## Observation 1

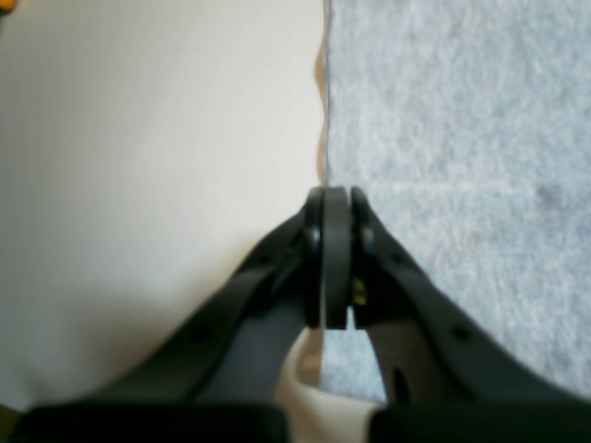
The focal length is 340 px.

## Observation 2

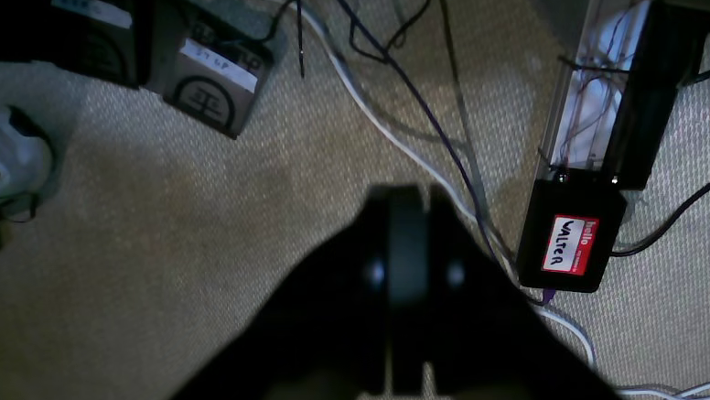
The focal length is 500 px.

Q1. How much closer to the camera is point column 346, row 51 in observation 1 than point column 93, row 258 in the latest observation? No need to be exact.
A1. 16 inches.

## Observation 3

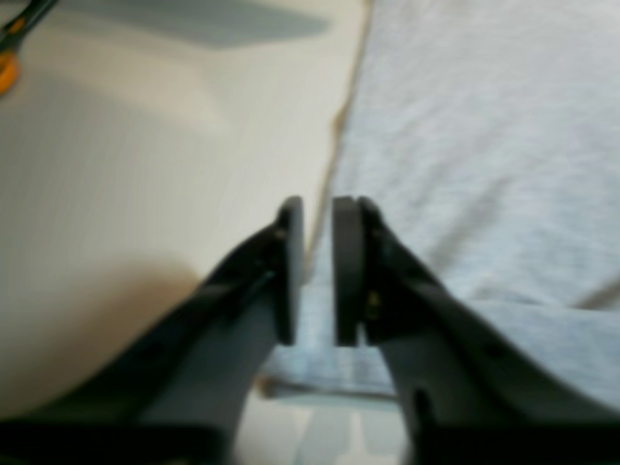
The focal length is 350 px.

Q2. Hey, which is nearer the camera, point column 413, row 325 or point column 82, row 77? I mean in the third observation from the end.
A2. Point column 413, row 325.

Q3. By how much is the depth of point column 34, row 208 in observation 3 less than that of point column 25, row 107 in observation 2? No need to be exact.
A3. 12 inches.

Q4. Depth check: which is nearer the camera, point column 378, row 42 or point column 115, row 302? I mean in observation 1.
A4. Point column 378, row 42.

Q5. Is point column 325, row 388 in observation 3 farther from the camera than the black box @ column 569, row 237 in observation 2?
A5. No.

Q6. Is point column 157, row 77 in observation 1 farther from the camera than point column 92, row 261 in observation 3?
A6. Yes.

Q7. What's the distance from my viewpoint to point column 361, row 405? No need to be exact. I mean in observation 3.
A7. 6 inches.

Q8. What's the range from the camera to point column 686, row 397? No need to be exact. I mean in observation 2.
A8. 22 inches.

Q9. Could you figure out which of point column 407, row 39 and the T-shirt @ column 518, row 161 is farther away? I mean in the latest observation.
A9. Point column 407, row 39.

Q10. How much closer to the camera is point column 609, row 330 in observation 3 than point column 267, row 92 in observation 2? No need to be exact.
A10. 13 inches.

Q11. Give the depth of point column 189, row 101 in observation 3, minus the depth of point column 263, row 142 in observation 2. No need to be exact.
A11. -9 inches.

